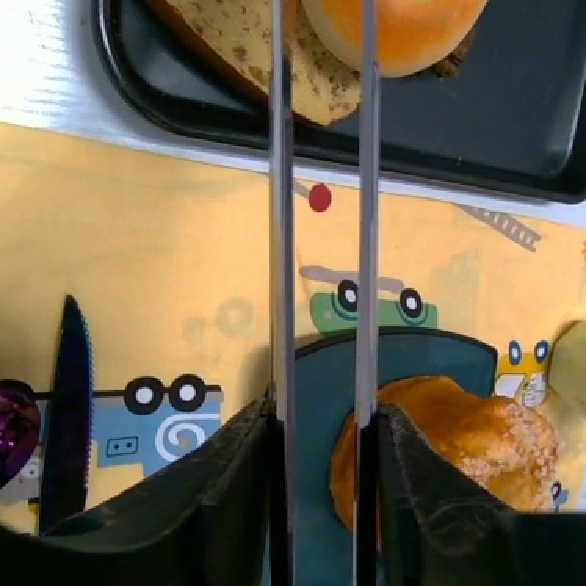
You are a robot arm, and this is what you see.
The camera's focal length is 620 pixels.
<question>To tow the doughnut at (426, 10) further from the centre of the photo, which side of it should the rope be tied to, left or right?</question>
<answer>right</answer>
<question>Which side of the image centre has room free of the doughnut, right or left?</question>
<answer>left</answer>
